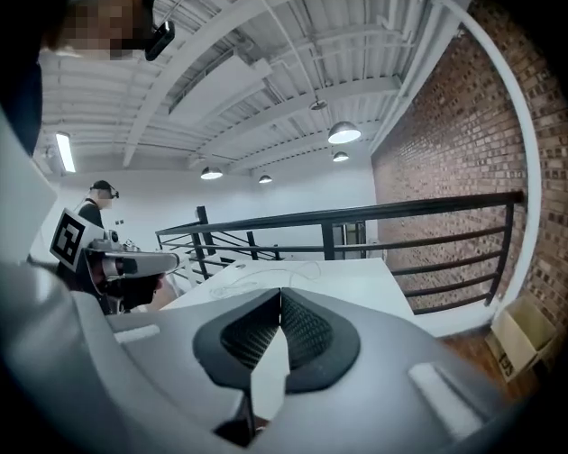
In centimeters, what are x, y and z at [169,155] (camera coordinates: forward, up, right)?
(278.1, 194.2, -315.7)

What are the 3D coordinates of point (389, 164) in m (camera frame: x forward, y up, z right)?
(2.740, 1.566, 2.661)

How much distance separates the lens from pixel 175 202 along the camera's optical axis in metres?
3.20

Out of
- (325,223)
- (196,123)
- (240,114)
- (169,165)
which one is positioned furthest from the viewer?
(169,165)

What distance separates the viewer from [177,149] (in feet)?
8.77

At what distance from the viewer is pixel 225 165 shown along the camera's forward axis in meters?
4.74

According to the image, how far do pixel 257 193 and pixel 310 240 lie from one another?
3.21m

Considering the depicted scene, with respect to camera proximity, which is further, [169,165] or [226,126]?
[169,165]

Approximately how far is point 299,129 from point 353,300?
398.3 centimetres

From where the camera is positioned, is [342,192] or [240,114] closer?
[240,114]

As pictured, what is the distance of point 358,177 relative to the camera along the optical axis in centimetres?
440.0

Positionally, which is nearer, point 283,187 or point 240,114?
point 240,114

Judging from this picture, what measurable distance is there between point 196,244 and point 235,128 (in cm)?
258.2

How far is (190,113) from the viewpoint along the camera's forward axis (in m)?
1.38

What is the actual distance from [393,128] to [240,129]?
3.27m

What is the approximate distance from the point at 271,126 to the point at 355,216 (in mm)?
3252

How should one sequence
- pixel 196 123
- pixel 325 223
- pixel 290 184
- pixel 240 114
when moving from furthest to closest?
pixel 290 184 > pixel 240 114 > pixel 196 123 > pixel 325 223

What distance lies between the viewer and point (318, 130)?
129.91 inches

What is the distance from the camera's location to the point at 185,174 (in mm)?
3402

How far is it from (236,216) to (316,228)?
3.12 metres

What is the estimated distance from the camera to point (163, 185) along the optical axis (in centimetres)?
287.0

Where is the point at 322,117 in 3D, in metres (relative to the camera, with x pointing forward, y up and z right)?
(2.615, 2.587, 0.912)

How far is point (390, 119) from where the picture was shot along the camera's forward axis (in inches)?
73.30
